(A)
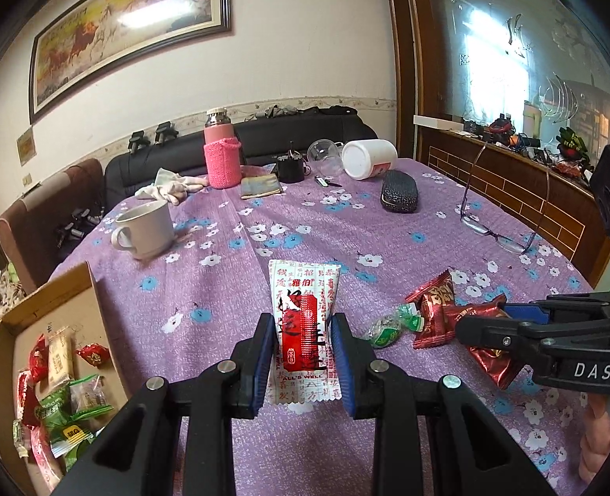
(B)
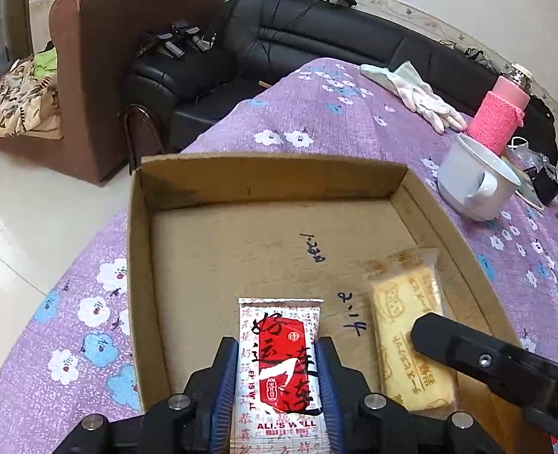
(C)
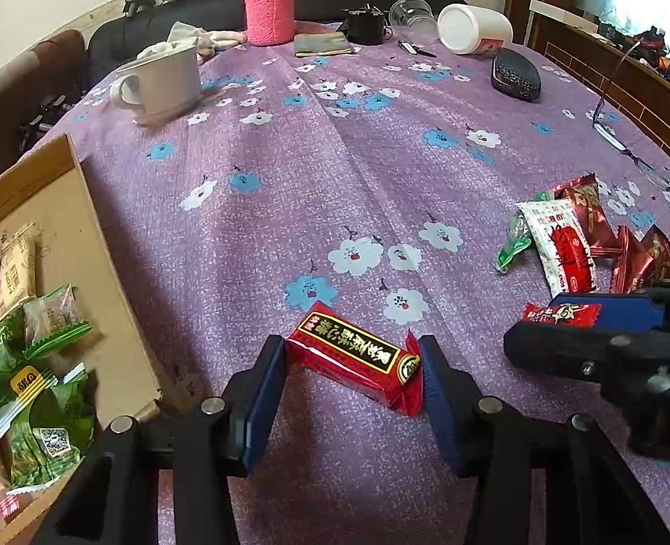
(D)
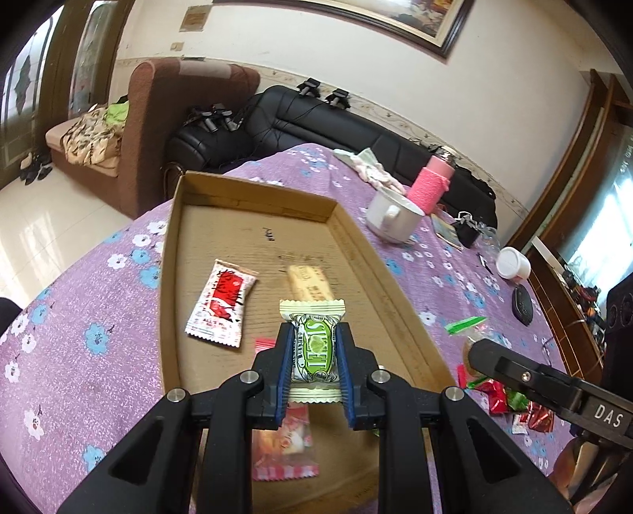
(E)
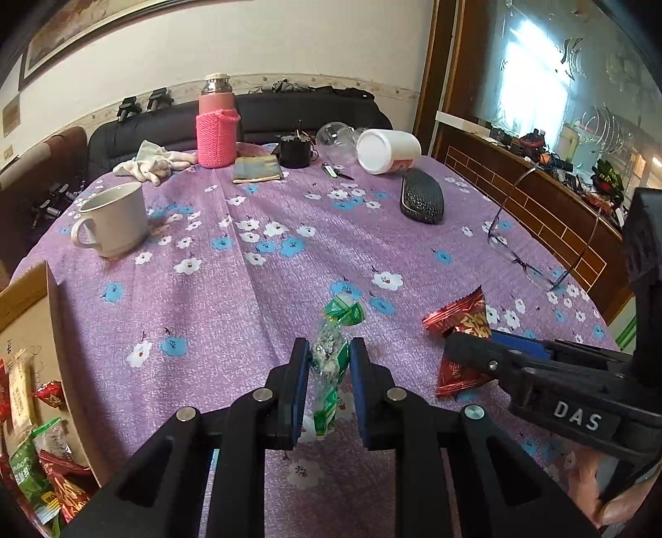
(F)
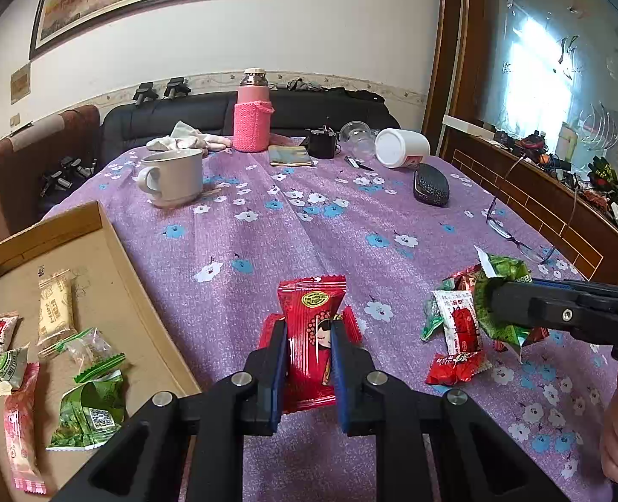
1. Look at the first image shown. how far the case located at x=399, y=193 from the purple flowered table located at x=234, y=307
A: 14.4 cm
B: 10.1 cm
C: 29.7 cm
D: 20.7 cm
C: 29.7 cm
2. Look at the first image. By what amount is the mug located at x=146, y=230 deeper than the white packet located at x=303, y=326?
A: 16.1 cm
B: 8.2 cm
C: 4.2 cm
A: 16.1 cm
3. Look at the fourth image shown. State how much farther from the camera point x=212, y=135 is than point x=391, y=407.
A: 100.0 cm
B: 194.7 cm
A: 100.0 cm
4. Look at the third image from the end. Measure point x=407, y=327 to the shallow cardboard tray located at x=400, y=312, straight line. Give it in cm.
1.8 cm
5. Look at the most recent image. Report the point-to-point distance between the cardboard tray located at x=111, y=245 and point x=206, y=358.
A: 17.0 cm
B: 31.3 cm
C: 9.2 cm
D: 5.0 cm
A: 17.0 cm
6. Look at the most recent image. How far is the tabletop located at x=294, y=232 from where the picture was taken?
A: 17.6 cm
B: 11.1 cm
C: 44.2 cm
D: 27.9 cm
D: 27.9 cm
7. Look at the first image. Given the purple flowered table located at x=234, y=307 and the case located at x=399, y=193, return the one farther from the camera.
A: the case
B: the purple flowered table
A: the case
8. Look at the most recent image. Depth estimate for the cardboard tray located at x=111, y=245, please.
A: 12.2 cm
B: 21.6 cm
B: 21.6 cm
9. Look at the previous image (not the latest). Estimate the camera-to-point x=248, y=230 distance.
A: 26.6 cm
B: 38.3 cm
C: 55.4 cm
A: 26.6 cm
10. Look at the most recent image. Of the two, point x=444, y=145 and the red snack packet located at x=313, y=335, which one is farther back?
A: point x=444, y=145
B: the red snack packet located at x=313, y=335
A: point x=444, y=145
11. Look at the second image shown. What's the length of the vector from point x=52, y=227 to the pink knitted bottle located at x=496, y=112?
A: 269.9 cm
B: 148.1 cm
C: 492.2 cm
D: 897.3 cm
B: 148.1 cm
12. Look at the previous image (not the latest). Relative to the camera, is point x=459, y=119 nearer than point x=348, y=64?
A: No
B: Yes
B: Yes
